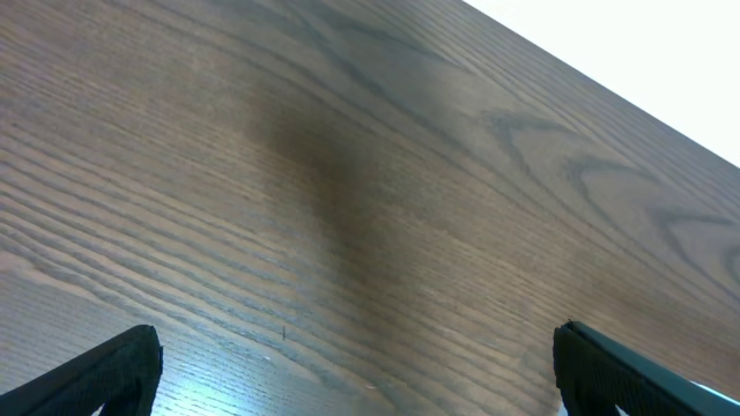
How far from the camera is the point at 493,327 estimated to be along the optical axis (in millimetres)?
314

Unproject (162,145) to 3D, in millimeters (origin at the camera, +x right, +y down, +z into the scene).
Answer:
(-150, -46, 267)

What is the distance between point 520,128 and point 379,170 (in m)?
0.145

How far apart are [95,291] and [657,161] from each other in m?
0.511

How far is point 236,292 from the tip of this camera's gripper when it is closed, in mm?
197

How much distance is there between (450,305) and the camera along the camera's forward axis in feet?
1.005

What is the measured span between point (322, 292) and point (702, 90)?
38.7 centimetres

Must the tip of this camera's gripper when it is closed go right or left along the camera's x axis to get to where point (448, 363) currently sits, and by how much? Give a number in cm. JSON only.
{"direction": "right", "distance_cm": 6.1}

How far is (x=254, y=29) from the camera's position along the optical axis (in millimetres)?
296

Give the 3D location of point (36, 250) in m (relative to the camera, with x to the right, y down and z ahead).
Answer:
(-0.216, 0.027, 0.238)

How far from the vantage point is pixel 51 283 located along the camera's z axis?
0.781ft

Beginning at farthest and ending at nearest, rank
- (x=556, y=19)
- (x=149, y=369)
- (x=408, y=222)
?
1. (x=556, y=19)
2. (x=408, y=222)
3. (x=149, y=369)

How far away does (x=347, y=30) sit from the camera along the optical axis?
0.316m

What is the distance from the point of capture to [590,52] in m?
0.359

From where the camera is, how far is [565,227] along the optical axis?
347mm

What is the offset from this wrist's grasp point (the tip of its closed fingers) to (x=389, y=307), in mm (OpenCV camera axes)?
(14, 44, 198)

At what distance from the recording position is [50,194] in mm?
244

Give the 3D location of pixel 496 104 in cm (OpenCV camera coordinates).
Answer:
(11.4, -9.6, 34.5)

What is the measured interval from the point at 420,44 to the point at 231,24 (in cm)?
15.8

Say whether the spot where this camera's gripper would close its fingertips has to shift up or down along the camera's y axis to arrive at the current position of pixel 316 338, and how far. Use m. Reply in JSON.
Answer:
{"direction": "down", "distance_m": 0.061}

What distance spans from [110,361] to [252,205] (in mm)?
212

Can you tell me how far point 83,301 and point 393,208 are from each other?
0.731 ft

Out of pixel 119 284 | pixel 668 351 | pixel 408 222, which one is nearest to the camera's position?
pixel 119 284

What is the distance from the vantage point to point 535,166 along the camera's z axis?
34.7cm

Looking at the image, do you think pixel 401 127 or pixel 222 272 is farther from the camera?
pixel 401 127

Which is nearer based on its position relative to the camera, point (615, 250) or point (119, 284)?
point (119, 284)
